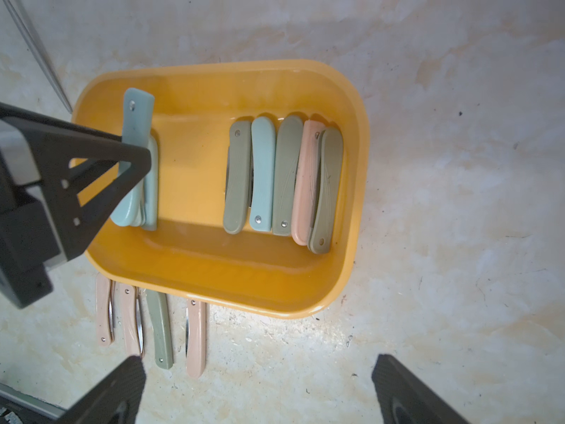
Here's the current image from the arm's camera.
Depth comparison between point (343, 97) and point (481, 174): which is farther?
point (481, 174)
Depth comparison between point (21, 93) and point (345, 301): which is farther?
point (21, 93)
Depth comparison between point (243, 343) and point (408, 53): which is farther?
point (243, 343)
